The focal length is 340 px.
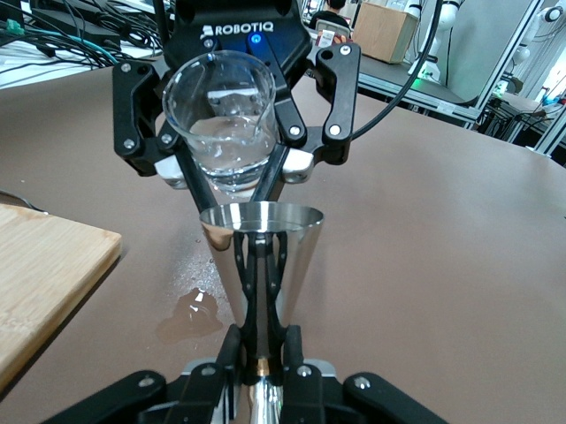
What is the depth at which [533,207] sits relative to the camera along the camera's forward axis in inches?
25.61

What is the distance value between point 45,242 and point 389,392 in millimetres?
240

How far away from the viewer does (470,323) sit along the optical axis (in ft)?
1.029

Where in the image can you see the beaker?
[221,116]

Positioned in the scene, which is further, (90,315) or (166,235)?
(166,235)

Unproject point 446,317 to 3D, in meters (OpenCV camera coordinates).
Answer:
(0.147, 0.094, 0.313)

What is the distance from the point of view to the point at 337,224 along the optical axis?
0.399 metres

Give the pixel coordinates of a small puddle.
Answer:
[191,314]

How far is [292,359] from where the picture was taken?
0.419 ft

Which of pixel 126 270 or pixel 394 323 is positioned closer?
pixel 126 270

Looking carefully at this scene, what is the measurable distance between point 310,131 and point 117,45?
31.45 inches

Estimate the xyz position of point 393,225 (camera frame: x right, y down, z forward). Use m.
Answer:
(0.137, 0.013, 0.435)

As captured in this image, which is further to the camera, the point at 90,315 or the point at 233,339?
the point at 90,315

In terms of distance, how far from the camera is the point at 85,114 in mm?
466

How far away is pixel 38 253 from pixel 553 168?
1247mm

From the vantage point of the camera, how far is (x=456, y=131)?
1086mm

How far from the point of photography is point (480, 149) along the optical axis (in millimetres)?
950

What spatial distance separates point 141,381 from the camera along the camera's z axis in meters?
0.108

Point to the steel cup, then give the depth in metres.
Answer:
(291,251), 0.115 metres

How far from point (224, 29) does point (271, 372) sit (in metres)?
0.187
